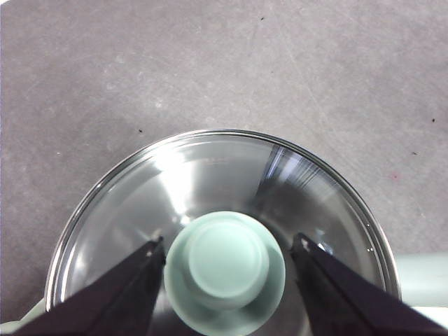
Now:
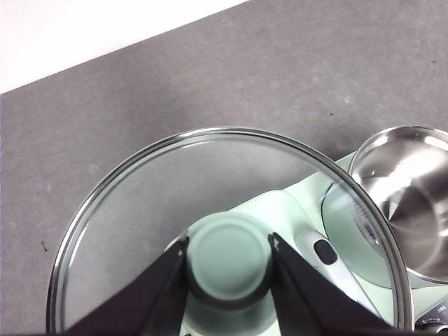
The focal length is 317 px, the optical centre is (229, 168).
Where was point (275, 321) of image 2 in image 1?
moved
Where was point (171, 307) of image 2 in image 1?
on the gripper
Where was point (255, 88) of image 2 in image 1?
[21, 126]
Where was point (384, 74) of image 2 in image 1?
[203, 54]
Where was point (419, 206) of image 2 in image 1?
hidden
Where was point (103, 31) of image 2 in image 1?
out of view
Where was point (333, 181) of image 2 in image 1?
moved
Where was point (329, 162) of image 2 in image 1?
moved
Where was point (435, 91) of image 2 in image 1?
[272, 57]
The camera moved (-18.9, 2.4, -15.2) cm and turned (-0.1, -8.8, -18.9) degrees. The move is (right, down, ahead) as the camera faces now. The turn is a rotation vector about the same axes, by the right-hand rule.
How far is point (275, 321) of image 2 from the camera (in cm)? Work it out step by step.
In image 1: it moved, so can't triangulate
Depth by eye ≈ 11.9 cm
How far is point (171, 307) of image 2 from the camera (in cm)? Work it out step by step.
In image 1: it moves with the camera, so can't triangulate
Depth by eye ≈ 9.4 cm
